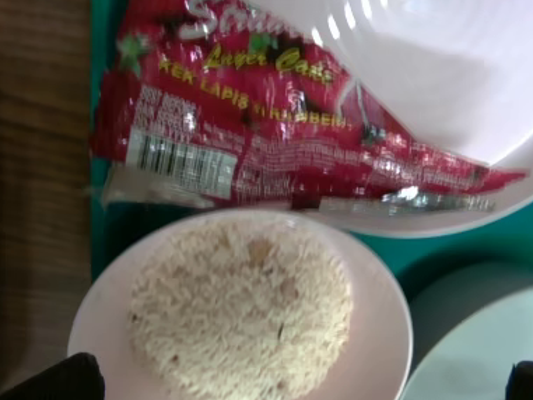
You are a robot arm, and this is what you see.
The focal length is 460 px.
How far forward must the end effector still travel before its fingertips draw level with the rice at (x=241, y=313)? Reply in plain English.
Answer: About 8.1 cm, forward only.
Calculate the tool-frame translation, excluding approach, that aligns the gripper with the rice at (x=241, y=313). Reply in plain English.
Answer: Move the gripper 2.6 cm left and 4.7 cm down.
